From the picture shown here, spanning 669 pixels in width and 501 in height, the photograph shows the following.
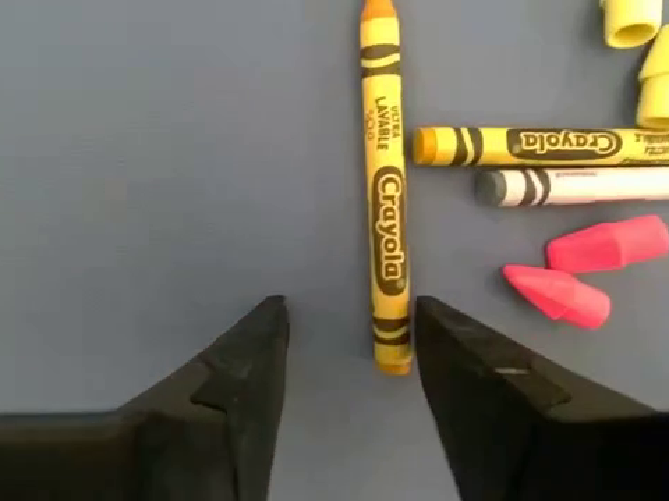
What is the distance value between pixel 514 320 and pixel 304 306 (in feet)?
0.18

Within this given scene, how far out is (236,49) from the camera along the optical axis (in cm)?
9.5

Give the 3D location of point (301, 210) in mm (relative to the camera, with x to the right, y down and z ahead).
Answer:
(-7, -9, 103)

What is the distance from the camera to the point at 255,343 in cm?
8.0

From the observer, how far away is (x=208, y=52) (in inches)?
3.71

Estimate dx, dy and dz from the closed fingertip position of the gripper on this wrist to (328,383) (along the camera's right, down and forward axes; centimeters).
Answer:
(-0.5, 1.3, 0.0)

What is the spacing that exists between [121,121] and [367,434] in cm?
9.2

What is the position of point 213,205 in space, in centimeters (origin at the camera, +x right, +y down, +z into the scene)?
(-2.7, -1.0, 9.9)

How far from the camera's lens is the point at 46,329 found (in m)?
0.10

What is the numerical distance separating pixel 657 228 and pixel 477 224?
0.04 meters

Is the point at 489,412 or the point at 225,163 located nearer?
the point at 489,412

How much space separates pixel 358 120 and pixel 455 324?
4.9cm

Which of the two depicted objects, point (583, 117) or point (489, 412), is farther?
point (583, 117)

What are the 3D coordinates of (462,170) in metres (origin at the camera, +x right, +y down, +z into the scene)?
(0.030, -0.019, 0.109)

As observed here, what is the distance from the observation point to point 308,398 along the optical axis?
0.11m

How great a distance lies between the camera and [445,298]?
0.11 m

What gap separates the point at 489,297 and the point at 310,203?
0.05 metres

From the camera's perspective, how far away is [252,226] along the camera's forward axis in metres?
0.10

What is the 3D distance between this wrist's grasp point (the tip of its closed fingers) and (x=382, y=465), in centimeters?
3.7

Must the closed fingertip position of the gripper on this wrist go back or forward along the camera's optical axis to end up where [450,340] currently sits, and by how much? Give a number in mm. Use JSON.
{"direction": "back", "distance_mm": 24}

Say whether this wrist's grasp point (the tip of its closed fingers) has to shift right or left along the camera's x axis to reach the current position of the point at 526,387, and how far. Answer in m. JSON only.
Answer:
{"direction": "right", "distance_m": 0.024}

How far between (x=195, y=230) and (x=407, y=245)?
0.160 ft

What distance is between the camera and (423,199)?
4.25 inches

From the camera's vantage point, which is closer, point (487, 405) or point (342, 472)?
point (487, 405)

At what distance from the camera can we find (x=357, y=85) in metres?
0.10
